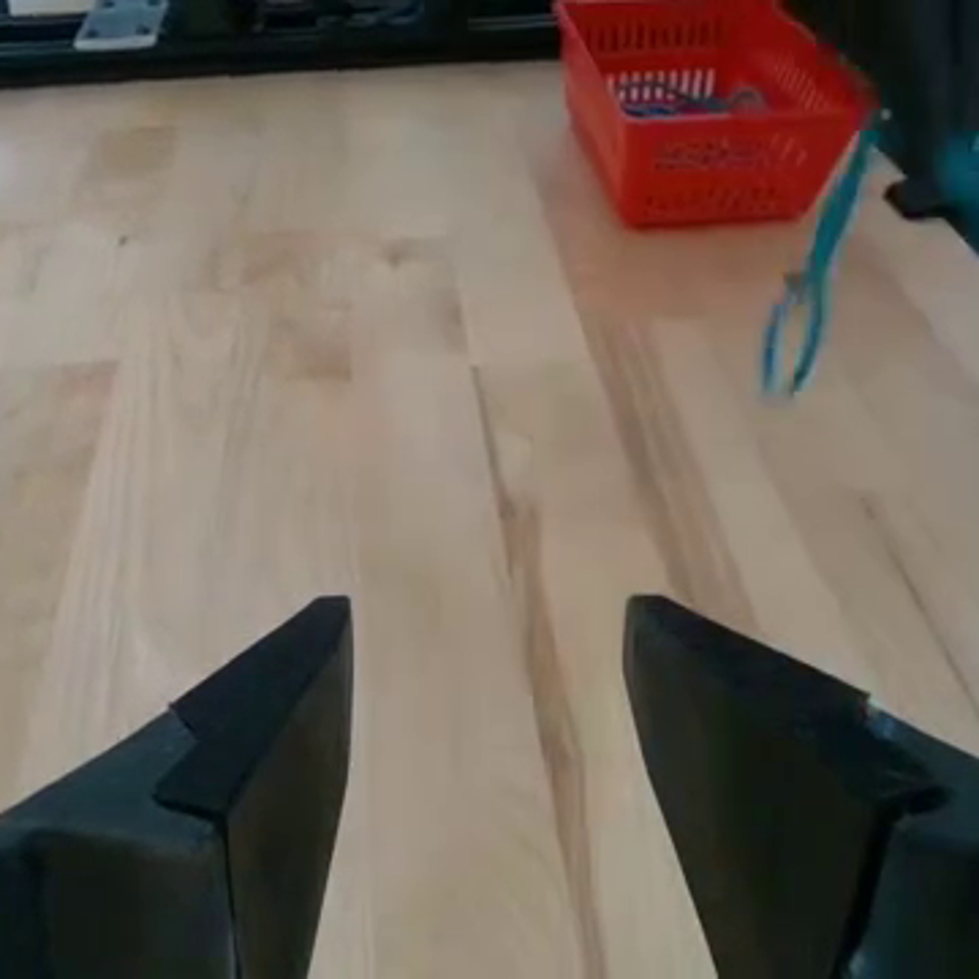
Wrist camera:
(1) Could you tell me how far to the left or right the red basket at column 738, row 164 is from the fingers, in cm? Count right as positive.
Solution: 13.0
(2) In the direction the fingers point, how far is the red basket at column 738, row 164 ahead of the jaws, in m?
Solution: 0.307
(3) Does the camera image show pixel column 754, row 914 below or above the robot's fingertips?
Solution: below
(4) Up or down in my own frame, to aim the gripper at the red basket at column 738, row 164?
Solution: up
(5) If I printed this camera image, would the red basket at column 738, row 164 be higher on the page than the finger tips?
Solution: yes
